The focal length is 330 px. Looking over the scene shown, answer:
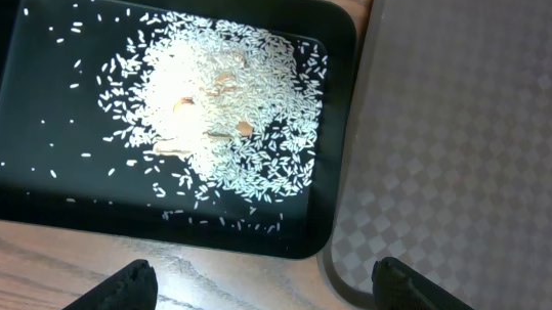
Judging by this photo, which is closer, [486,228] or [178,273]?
[178,273]

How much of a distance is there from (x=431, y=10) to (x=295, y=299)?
27.4 centimetres

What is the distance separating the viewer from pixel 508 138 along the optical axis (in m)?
0.299

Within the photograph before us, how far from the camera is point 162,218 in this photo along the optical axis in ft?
0.825

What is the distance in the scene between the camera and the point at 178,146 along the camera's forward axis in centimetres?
25.6

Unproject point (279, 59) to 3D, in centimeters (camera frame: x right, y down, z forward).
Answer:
(0.2, -7.9, 27.7)

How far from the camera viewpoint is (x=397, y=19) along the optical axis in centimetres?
29.5

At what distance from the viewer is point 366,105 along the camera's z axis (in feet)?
0.929

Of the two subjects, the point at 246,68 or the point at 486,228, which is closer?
the point at 246,68

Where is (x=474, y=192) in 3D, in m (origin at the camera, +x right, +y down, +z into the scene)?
(0.170, 0.032, 0.290)

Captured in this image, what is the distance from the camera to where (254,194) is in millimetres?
264

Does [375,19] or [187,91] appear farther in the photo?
[375,19]

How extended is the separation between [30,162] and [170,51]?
0.136 m

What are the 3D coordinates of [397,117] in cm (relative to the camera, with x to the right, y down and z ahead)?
(10.3, -3.2, 28.6)

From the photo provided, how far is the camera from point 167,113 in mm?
257

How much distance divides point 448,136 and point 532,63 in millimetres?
109

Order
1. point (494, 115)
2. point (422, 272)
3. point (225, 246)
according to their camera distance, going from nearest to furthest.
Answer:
point (225, 246)
point (422, 272)
point (494, 115)

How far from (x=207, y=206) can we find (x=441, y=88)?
0.224 meters

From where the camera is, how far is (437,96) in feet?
0.963

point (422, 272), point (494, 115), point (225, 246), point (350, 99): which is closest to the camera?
point (225, 246)

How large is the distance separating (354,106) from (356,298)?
0.156m

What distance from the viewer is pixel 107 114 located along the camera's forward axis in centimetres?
25.2

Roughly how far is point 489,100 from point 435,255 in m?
0.144
